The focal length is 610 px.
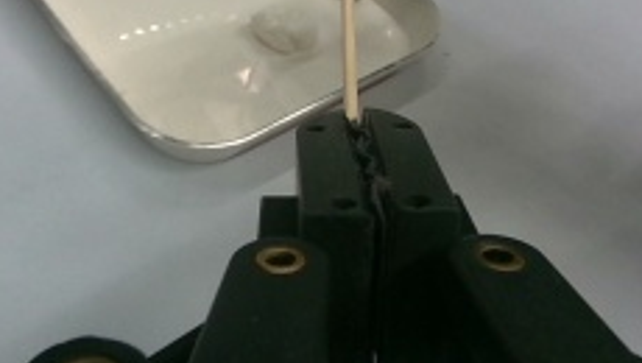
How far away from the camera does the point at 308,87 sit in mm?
250

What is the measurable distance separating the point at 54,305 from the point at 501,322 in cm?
15.2

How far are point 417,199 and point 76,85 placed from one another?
18.3 cm

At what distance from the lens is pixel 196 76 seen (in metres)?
0.240

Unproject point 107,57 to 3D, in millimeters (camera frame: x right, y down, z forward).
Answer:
(-85, -49, 234)

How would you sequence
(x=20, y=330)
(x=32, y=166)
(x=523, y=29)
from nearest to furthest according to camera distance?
(x=20, y=330), (x=32, y=166), (x=523, y=29)

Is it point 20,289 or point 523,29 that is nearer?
point 20,289

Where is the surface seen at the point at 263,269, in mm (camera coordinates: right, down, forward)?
(-7, 10, 72)

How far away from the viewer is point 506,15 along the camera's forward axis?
31.5 centimetres

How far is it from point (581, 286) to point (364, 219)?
177 millimetres

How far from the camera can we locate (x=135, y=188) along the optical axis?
0.677ft

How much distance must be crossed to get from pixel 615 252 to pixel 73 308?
0.197 meters

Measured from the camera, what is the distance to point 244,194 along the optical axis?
0.216 metres

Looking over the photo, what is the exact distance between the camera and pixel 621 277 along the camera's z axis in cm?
23.4

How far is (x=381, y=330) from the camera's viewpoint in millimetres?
84

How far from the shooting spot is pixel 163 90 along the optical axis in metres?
0.231

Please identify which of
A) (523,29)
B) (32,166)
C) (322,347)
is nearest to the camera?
(322,347)

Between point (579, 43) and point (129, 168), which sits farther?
point (579, 43)

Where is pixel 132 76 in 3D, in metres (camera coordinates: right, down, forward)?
(-0.074, -0.041, 0.232)

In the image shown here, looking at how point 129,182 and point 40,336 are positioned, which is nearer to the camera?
point 40,336

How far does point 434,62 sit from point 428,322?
0.701 feet

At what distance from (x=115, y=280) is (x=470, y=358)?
0.464 ft

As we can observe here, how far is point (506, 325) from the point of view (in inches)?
2.50
